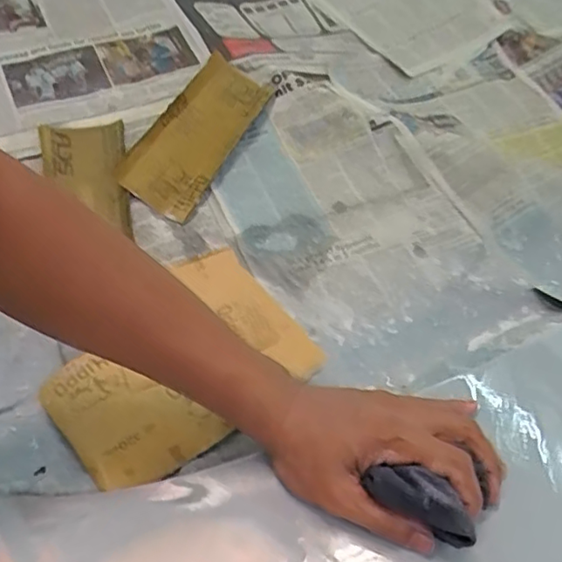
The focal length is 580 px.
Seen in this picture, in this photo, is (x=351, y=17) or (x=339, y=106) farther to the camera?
(x=351, y=17)

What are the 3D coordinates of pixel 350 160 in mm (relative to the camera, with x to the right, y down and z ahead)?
(78, -136, 655)

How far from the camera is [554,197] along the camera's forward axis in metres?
0.657

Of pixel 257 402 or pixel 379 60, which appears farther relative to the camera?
pixel 379 60

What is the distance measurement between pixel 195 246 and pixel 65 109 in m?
0.224

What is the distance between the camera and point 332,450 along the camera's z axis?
39.4 cm

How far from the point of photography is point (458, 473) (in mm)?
370

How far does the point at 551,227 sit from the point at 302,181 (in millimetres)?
285

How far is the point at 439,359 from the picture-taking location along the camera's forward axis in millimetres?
550

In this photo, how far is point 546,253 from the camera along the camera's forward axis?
0.635 m

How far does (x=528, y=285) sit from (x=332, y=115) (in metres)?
0.289

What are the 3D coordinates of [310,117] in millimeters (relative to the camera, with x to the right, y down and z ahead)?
(34, -190, 675)

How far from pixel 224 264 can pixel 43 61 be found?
0.348 metres

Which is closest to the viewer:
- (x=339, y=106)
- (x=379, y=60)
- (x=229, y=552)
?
(x=229, y=552)

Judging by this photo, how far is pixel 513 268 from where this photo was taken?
621 millimetres

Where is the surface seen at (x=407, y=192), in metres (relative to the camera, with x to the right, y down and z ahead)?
(0.142, -0.099, 0.649)

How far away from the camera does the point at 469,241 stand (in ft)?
2.086

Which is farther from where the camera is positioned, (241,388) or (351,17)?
(351,17)

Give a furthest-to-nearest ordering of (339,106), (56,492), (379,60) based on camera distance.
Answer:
(379,60) > (339,106) > (56,492)

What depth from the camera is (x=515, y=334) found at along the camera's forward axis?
56.8 centimetres

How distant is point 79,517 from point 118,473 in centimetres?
4.1

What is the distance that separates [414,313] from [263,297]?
0.154 metres

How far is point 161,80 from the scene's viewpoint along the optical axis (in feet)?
2.240
